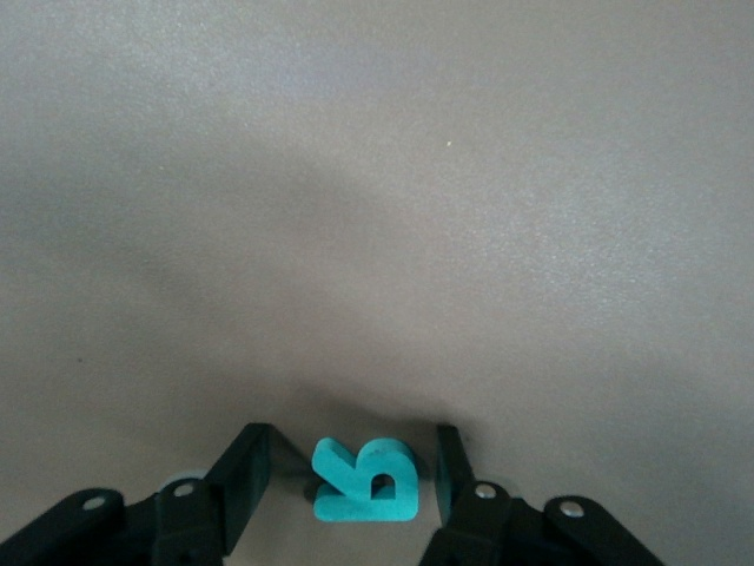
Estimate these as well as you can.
Q: the teal letter at pixel 366,479, width
A: The teal letter at pixel 366,479: about 29 mm.
